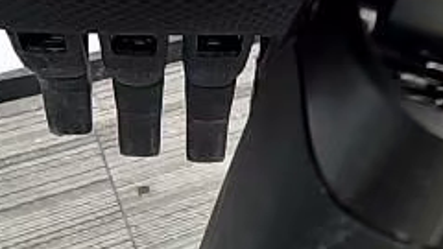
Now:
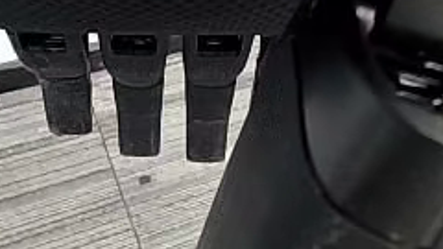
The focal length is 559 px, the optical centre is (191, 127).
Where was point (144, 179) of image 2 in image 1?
[143, 190]
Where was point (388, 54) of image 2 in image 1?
on the gripper
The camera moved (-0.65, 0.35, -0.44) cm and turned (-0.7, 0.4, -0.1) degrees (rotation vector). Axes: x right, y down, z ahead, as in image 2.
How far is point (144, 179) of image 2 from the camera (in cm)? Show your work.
Match in image 1: (143, 190)
Lens distortion: small
With the camera's turn undone = (143, 190) rotated by (0.7, -0.4, 0.1) degrees = (139, 183)
Shift in x = 139 - 144 = -5 px, too small to triangulate
Depth ~ 66.3 cm
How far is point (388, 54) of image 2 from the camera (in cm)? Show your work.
Match in image 1: it moves with the camera, so can't triangulate
Depth ~ 6.6 cm
